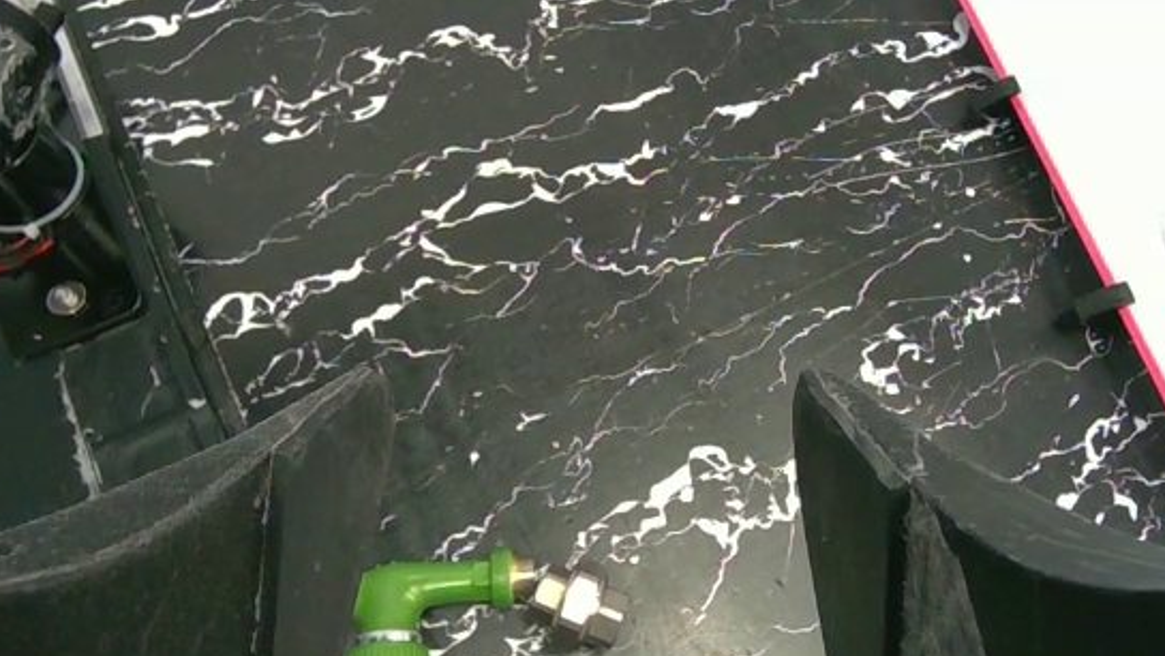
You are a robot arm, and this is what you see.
Q: Would you mind estimating how wide the silver hex fitting at <585, 609> is in centimeters?
A: Somewhere near 4.4cm.
Q: What is the depth value of the silver hex fitting at <585, 609> in centimeters?
A: Estimated at 41.8cm.
